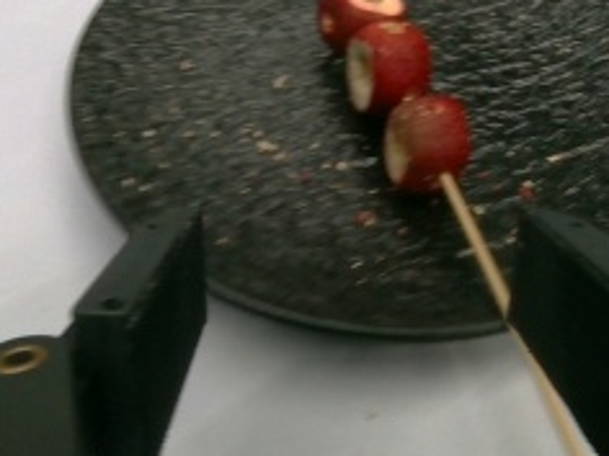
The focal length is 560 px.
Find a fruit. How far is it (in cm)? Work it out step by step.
Location: (388, 50)
Opposite edges: (388, 21), (388, 109)
Size in the image = 109 - 21 = 88 px
Actual size ≈ 2.8 cm
Distance from the camera = focal length * actual size / size in the image = 560 * 2.8 / 88 = 17.8 cm
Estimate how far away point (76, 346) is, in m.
0.068
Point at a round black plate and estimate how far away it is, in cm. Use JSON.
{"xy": [220, 130], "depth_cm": 18.6}
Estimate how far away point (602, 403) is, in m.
0.078
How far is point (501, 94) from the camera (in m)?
0.201
